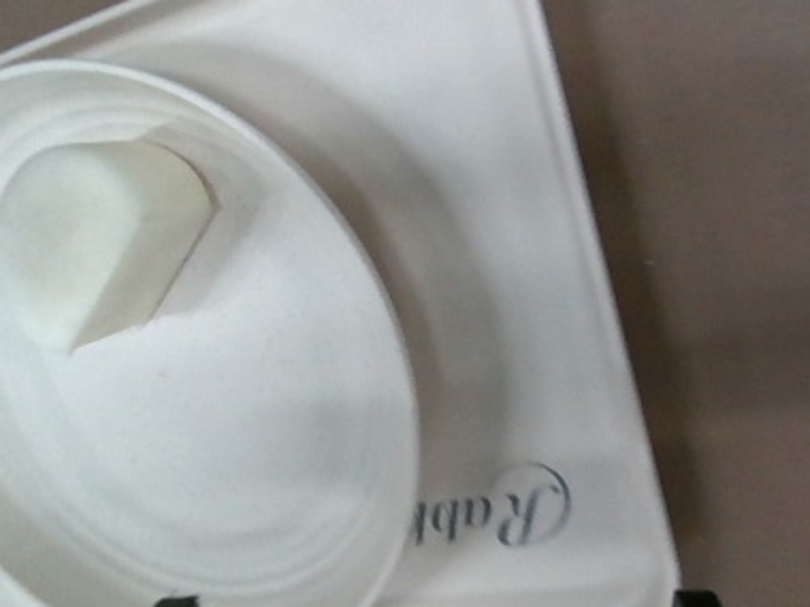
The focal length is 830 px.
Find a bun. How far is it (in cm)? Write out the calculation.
Position in the image: (94, 243)
Edges: (28, 335), (147, 141)
Apparent span = √((147 − 28)² + (335 − 141)²) = 228 px
Physical span ≈ 6.7 cm
Distance from the camera = focal length × physical span ÷ apparent span = 830 × 6.7 ÷ 228 = 24.4 cm
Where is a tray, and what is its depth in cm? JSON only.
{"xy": [489, 75], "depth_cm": 21.5}
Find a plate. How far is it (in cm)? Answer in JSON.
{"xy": [235, 458], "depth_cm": 28.1}
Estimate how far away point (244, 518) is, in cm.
28.8
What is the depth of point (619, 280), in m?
0.223
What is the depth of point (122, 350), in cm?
28.4
